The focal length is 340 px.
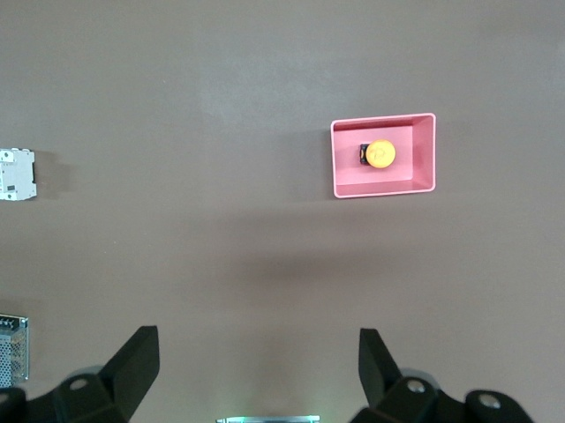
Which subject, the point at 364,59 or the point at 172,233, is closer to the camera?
the point at 364,59

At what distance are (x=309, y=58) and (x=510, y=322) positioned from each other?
56.7 centimetres

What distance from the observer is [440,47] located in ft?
1.676

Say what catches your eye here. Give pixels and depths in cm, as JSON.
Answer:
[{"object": "button", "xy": [381, 153], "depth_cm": 46.4}]

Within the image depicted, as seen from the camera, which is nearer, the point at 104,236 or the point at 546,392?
the point at 104,236

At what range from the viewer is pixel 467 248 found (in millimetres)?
572

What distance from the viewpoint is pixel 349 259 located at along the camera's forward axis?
58.1 centimetres

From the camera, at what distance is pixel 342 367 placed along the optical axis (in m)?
0.621

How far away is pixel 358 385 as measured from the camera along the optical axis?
2.060ft

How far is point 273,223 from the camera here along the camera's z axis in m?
0.571

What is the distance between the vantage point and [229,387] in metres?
0.635

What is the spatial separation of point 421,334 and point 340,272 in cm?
18.8

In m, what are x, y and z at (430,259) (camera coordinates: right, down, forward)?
(0.247, 0.079, 0.577)

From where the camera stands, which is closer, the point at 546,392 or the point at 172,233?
the point at 172,233

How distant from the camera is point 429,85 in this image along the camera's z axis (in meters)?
0.523

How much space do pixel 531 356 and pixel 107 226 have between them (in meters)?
0.781

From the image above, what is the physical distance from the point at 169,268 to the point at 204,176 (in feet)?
0.567

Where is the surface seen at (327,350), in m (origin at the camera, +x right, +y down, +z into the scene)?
(0.076, 0.249, 0.615)
